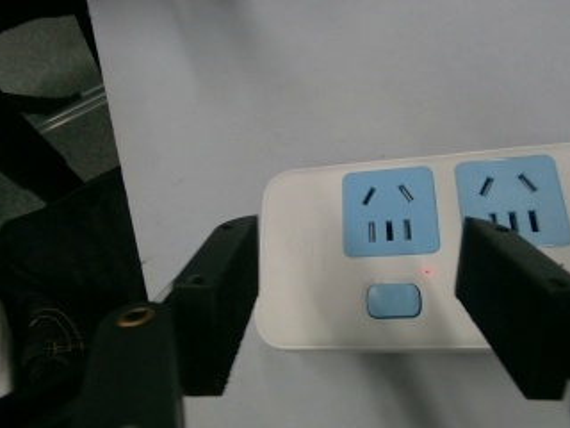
Given the spot at pixel (364,188) and the spot at pixel (216,382), return the one closer to the camera. Answer: spot at pixel (216,382)
Compute the norm of the vector from the spot at pixel (480,286) to the spot at pixel (86,164). [inches] Number only. Answer: 53.8
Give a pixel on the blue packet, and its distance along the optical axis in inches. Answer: not visible
Locate any end socket with one point. Answer: (389,213)
The small red light is less than 10 in from camera, true? (Y/N) Answer: Y
Could you estimate how far the blue switch is from the camera, in inches? Number only. Answer: 5.1
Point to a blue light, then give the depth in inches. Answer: not in the image
